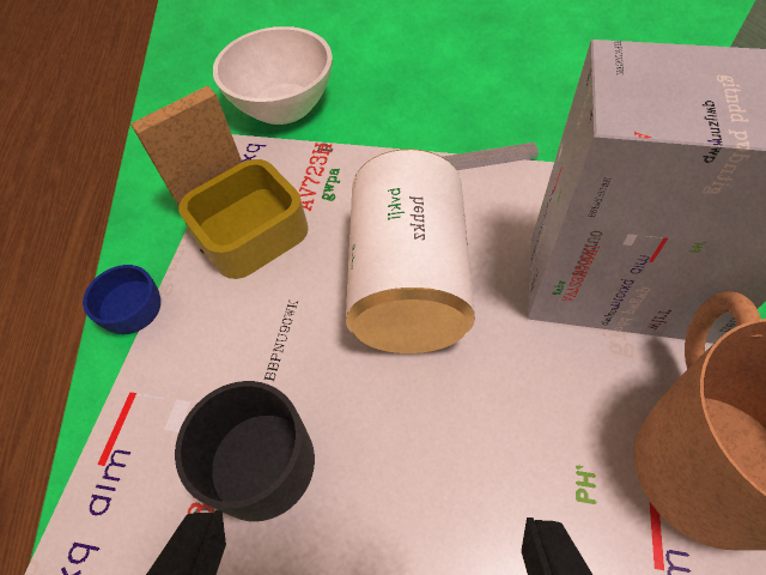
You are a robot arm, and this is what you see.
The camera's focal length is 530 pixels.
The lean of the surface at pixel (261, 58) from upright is 28 degrees.
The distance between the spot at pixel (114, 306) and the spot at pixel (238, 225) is 4 inches.
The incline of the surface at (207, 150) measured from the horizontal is 90 degrees.
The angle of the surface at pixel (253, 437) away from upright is 90 degrees.
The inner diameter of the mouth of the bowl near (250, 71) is 4 inches.
